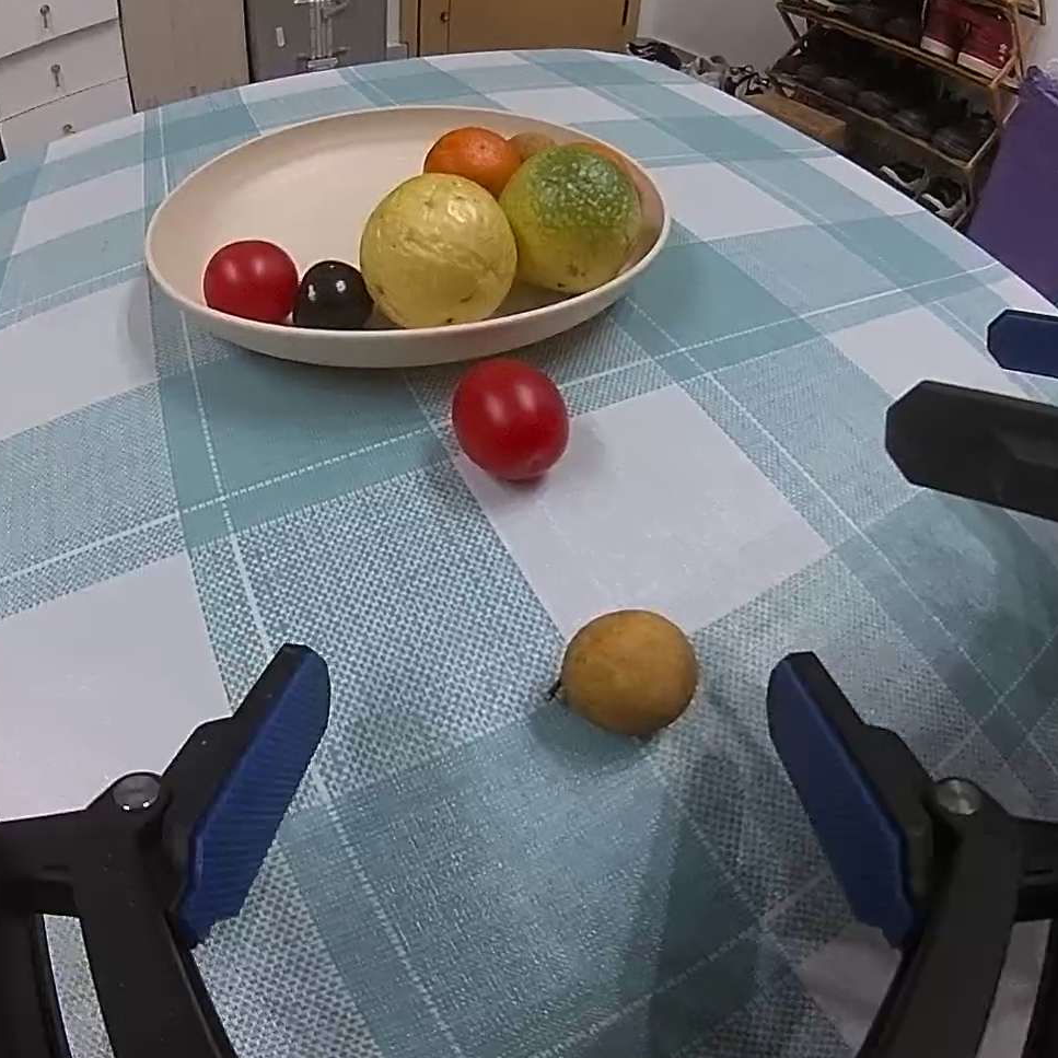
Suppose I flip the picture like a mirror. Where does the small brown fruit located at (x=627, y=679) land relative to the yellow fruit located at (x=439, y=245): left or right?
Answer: left
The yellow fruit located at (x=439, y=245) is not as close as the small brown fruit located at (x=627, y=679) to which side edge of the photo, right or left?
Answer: right
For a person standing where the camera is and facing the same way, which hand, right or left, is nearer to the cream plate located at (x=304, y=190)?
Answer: left
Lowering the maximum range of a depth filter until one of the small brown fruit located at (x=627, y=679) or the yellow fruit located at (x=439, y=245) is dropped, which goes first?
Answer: the yellow fruit
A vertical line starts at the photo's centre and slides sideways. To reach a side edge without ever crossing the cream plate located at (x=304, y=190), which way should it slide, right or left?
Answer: right
